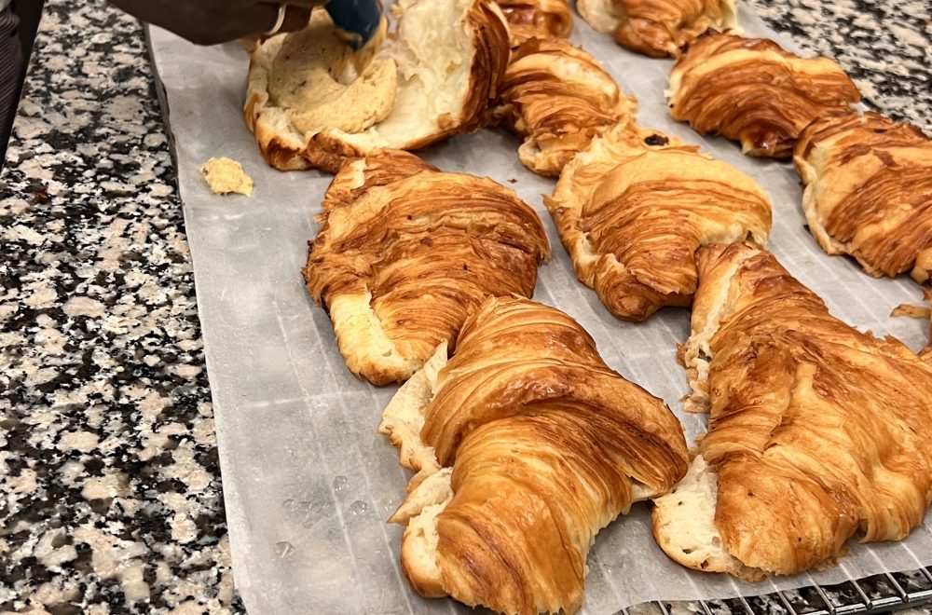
(1) gripper aperture needed for the croissant near 414,259? Use centimeters. Round it.
Solution: 10
